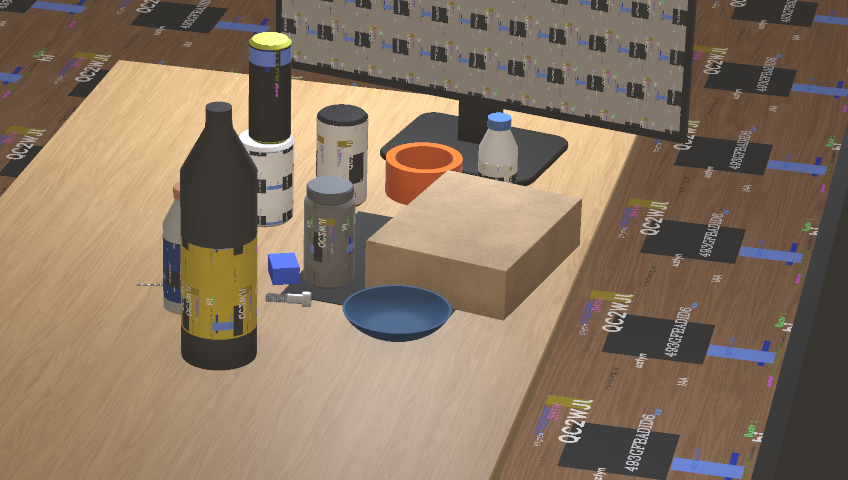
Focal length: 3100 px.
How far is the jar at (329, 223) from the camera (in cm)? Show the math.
True size ≈ 13.7 cm
Edge pixels: (328, 289), (330, 176)
Size in the image = √((330 - 328)² + (289 - 176)²) = 113 px
Distance from the camera = focal length × true size / size in the image = 3100 × 13.7 / 113 = 375.8 cm
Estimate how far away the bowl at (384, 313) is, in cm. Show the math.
True size ≈ 12.6 cm
Edge pixels: (344, 313), (450, 313)
Size in the image = 450 - 344 = 106 px
Distance from the camera = focal length × true size / size in the image = 3100 × 12.6 / 106 = 368.5 cm
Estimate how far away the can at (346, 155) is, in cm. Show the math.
True size ≈ 6.5 cm
Edge pixels: (316, 155), (367, 155)
Size in the image = 367 - 316 = 51 px
Distance from the camera = focal length × true size / size in the image = 3100 × 6.5 / 51 = 395.1 cm
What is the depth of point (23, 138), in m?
5.874
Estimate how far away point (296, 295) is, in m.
3.723
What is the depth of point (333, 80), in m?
6.179
